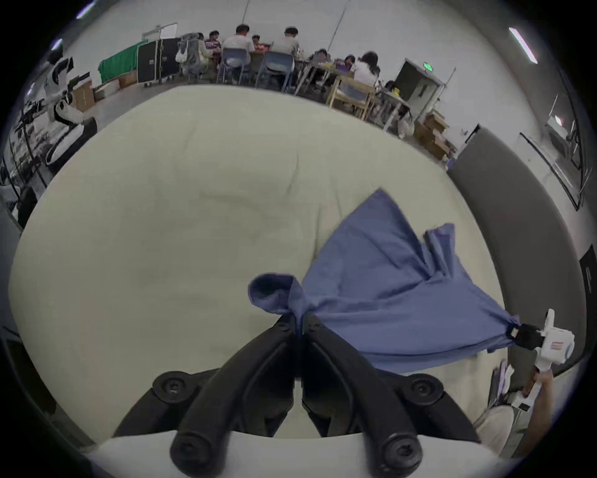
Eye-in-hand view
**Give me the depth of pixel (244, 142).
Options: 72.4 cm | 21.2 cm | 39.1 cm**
39.1 cm

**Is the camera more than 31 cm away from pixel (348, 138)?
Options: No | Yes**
Yes

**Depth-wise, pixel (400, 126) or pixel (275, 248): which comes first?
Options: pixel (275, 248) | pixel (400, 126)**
pixel (275, 248)

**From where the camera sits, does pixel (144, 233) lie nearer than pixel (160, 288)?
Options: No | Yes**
No

